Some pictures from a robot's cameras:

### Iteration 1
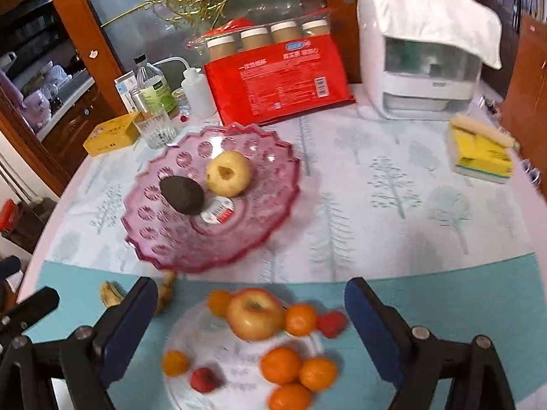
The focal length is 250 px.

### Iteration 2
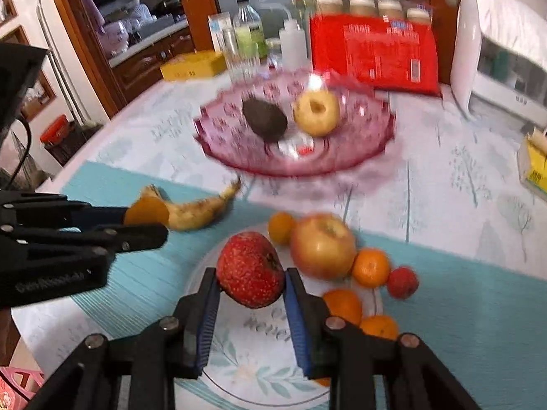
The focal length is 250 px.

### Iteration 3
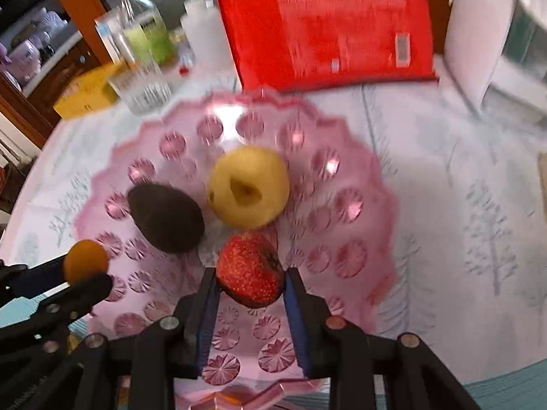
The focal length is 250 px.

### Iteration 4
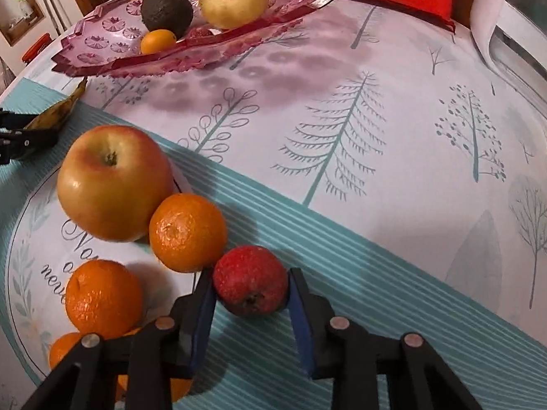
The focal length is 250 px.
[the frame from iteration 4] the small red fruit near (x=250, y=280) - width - 33 mm
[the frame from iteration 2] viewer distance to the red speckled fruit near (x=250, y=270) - 104 mm
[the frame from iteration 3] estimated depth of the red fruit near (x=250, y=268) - 106 mm
